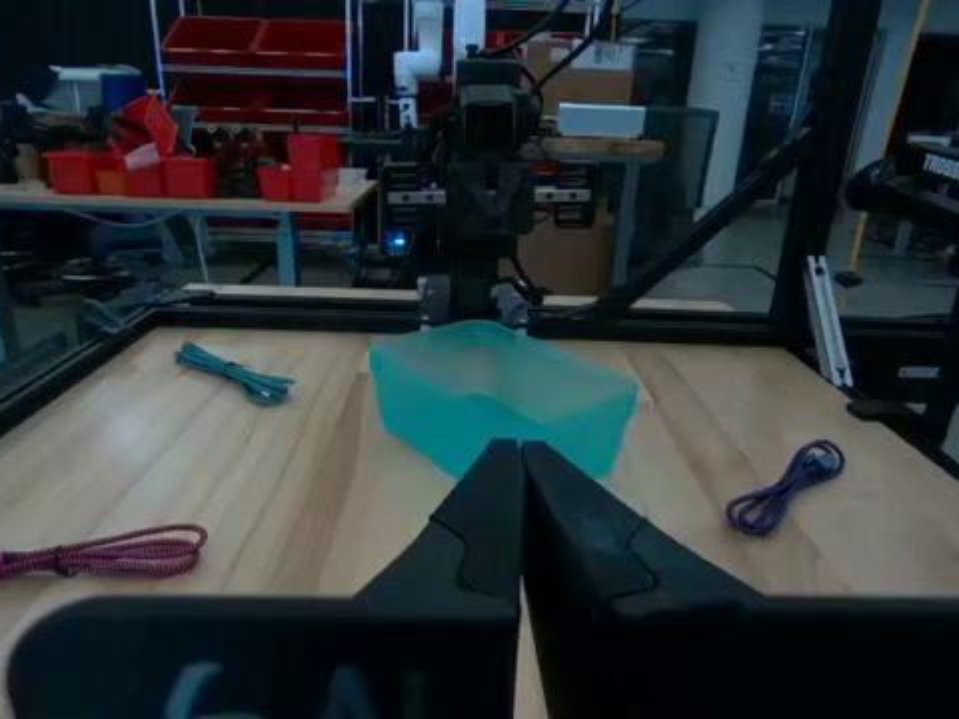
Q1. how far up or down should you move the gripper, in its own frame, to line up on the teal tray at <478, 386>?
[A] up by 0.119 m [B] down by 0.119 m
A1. [B] down by 0.119 m

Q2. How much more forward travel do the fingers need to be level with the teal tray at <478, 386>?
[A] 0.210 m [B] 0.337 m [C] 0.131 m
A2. [B] 0.337 m

